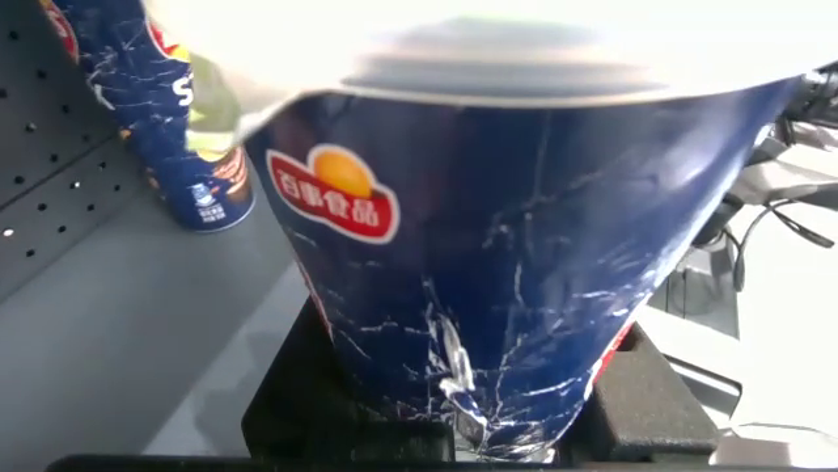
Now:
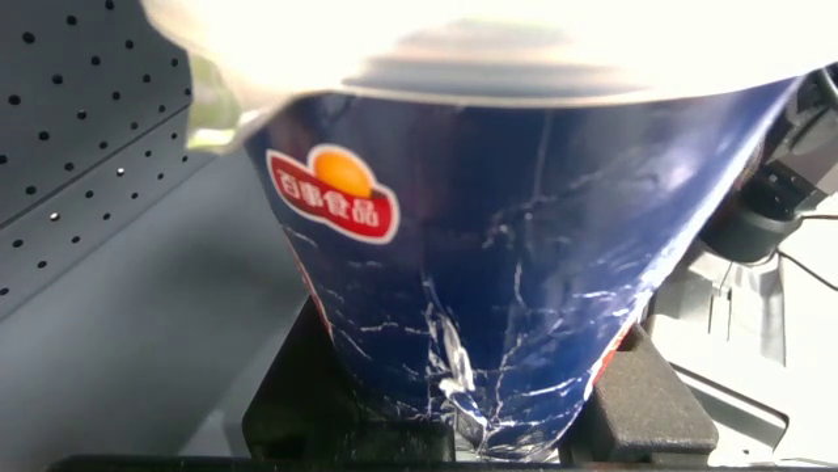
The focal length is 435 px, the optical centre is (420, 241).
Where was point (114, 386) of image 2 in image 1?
[73, 393]
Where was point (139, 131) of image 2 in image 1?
[91, 144]
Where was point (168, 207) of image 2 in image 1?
[126, 218]
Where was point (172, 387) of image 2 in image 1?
[133, 390]
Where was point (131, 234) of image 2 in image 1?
[89, 245]
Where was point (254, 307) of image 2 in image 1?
[215, 309]
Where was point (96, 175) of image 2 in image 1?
[48, 187]
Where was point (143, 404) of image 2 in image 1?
[104, 409]
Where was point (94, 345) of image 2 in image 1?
[52, 355]
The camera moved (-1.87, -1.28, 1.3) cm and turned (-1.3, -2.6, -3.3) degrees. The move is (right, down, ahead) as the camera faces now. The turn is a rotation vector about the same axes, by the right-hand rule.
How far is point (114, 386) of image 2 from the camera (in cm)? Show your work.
Match in image 1: (73, 393)
Lens distortion: small
Without the rotation = (73, 393) rotated by (1.3, 2.6, 3.3) degrees = (99, 358)
Disparity in y = 358 - 386 = -28 px
Pixels from centre = 358 - 241 = 117 px
Depth = (focal length * move down - pixels from centre * move ahead) / disparity = (435 * (-1.28) - 117 * 1.3) / (-28) = (-556.8 - 152.1) / (-28) = -708.9 / (-28) = 25.3 cm
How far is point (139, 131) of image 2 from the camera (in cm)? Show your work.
Match in image 1: (91, 144)
Lens distortion: small
Without the rotation = (91, 144) rotated by (1.3, 2.6, 3.3) degrees = (125, 119)
Disparity in x = 125 - 139 = -14 px
Pixels from centre = 125 - 420 = -295 px
Depth = (focal length * move right - pixels from centre * move ahead) / disparity = (435 * (-1.87) - (-295) * 1.3) / (-14) = (-813.45 - (-383.5)) / (-14) = -429.95 / (-14) = 30.7 cm
